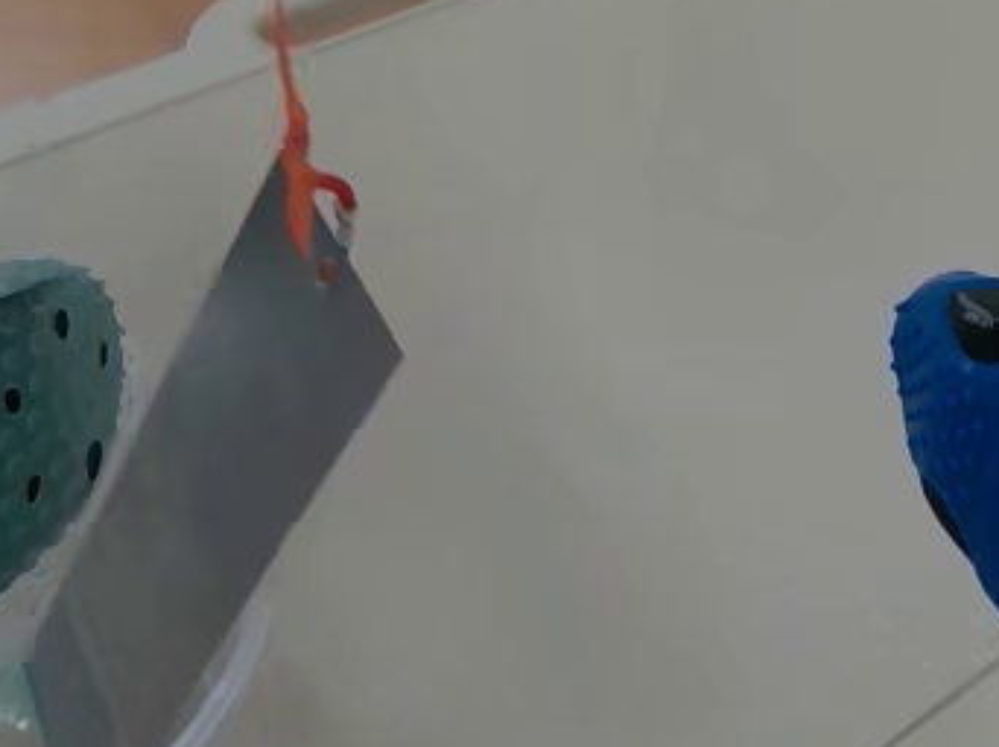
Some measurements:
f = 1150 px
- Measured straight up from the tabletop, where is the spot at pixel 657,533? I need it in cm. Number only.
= 0
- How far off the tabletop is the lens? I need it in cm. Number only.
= 27
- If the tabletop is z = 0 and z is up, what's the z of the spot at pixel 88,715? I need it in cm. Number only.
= 2
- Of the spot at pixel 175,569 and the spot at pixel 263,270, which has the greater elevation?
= spot at pixel 263,270
